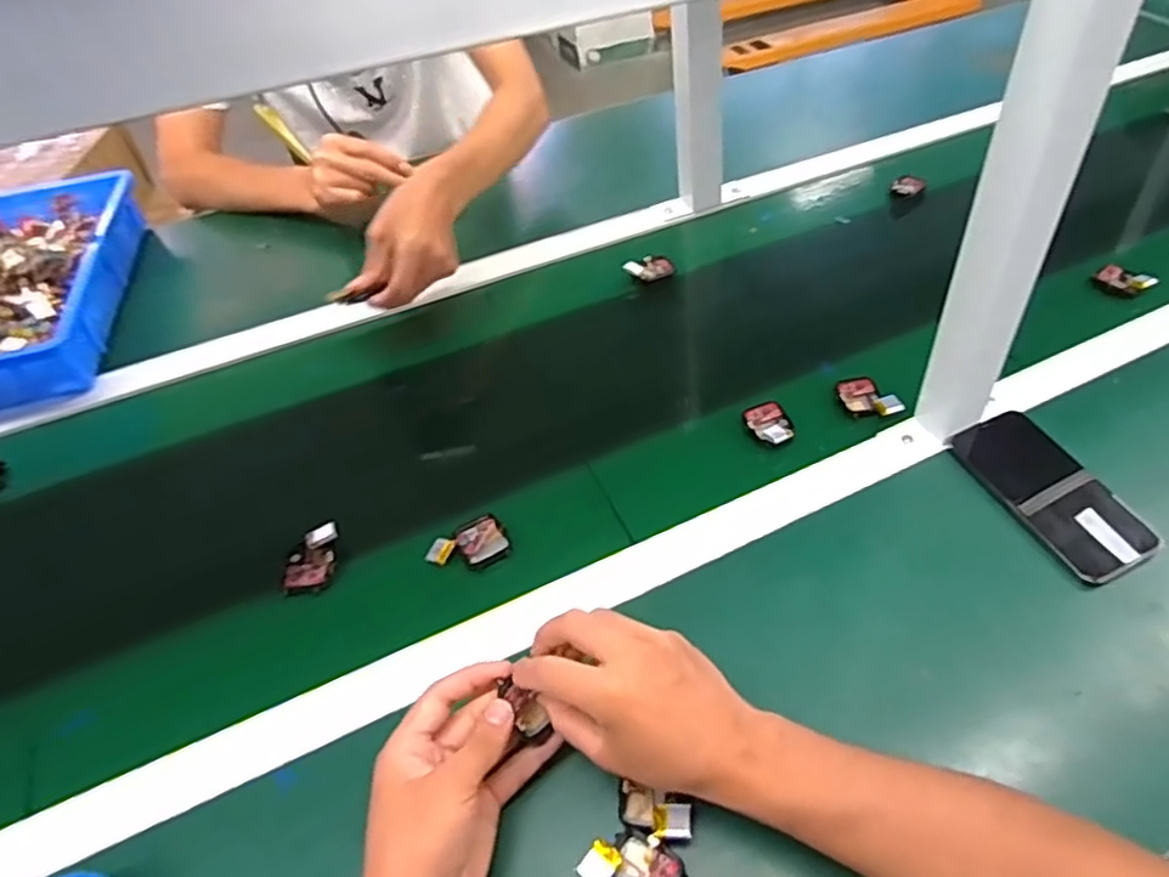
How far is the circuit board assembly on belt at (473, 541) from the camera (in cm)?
56.3
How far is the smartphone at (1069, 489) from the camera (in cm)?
57.9
